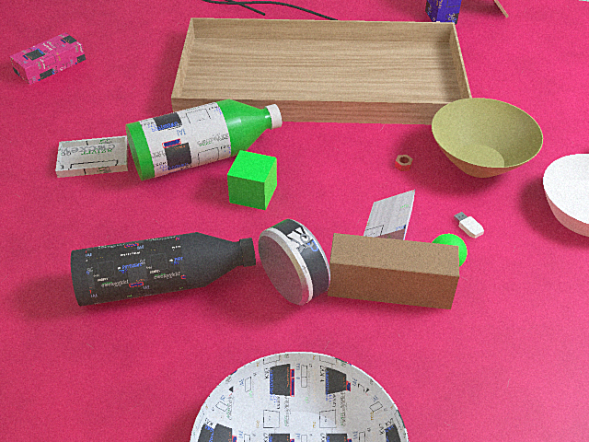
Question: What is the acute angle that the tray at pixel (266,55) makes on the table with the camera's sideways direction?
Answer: Roughly 2 degrees.

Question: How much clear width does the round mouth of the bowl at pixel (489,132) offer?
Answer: Roughly 13.0 centimeters.

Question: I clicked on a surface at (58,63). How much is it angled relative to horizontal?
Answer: Roughly 90 degrees.

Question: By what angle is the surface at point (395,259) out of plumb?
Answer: Roughly 90 degrees.

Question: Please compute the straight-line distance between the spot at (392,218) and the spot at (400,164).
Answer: Roughly 10.7 centimeters.

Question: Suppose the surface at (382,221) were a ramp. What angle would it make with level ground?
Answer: Roughly 37 degrees.

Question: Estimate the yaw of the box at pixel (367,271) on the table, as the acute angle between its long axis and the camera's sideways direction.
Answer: Roughly 8 degrees.

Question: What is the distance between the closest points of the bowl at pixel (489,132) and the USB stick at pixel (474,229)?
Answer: Roughly 5.2 centimeters.

